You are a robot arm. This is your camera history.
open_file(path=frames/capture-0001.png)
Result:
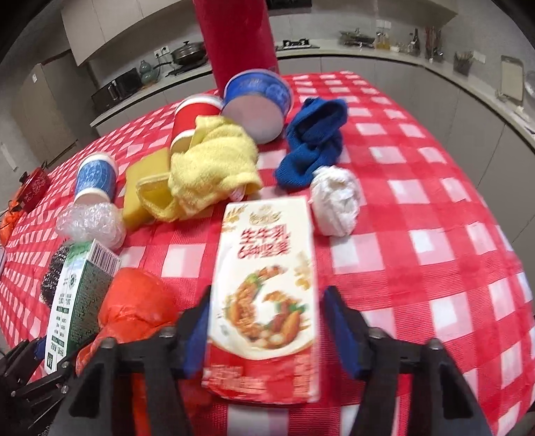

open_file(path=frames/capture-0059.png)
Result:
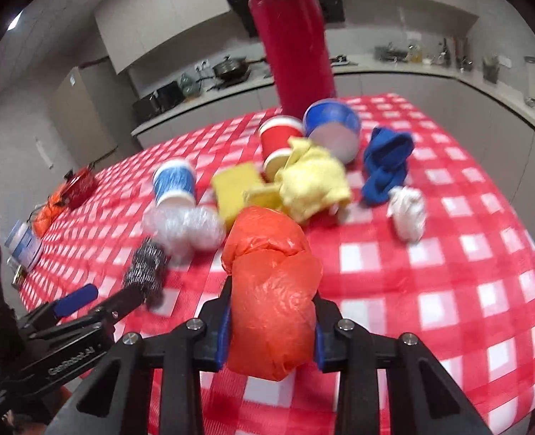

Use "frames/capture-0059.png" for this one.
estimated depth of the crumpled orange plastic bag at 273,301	86 mm
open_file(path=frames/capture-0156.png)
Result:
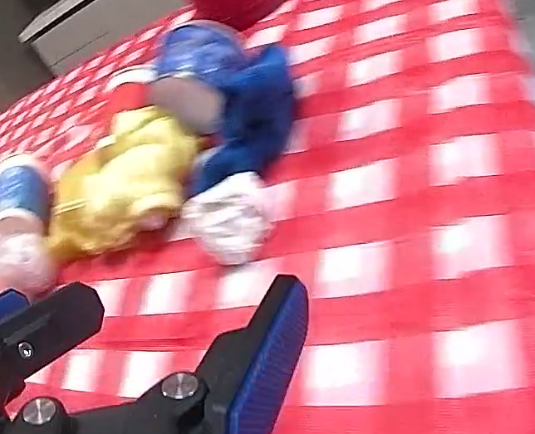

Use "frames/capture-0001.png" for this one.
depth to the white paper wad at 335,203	128 mm
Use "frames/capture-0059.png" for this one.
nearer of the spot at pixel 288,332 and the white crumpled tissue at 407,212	the spot at pixel 288,332
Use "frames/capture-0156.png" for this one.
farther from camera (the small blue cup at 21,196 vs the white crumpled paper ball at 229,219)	the small blue cup
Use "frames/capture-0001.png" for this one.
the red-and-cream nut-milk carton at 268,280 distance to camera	99 mm
